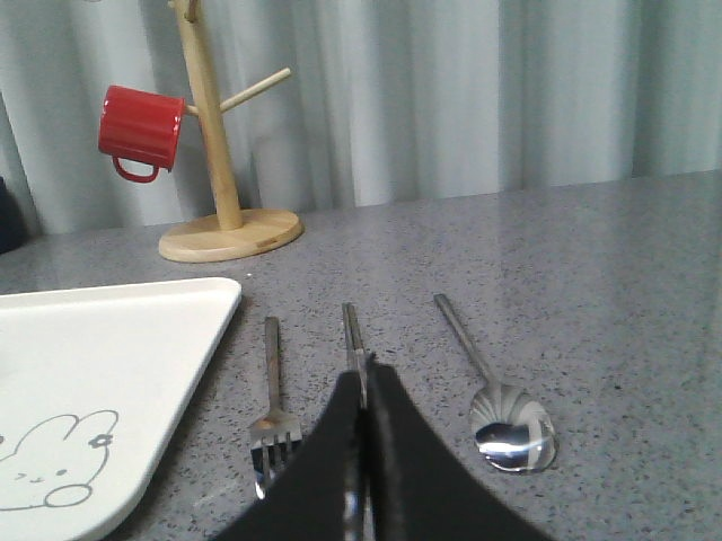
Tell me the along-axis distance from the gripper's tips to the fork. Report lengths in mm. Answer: Roughly 110 millimeters
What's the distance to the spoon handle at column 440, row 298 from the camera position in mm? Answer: Roughly 401 millimeters
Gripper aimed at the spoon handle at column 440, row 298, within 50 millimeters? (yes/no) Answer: No
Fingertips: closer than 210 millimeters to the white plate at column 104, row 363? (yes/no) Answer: No
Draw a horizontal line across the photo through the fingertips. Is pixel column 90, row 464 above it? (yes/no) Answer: No
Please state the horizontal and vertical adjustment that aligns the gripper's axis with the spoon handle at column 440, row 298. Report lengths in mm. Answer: 55 millimeters to the right, 97 millimeters down
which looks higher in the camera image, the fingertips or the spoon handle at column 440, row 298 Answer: The spoon handle at column 440, row 298
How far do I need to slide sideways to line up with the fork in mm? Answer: 40 millimeters to the left
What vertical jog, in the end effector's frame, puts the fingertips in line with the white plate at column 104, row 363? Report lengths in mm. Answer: 120 millimeters down
